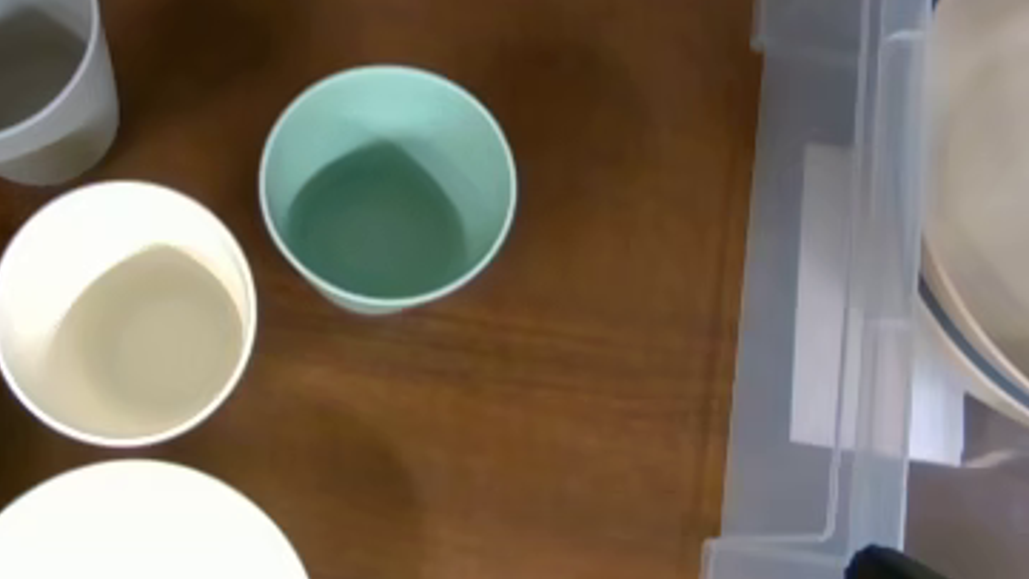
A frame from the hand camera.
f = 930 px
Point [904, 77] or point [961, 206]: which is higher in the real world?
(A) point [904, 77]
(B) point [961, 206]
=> (A)
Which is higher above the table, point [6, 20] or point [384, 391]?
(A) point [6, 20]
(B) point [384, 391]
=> (A)
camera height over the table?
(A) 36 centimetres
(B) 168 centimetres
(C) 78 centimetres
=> (A)
